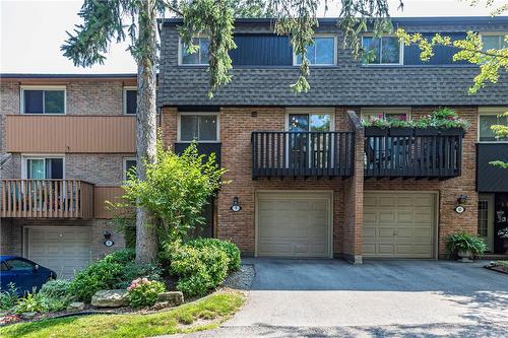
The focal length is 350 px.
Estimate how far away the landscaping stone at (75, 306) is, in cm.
664.8
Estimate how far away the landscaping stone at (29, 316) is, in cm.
658.6
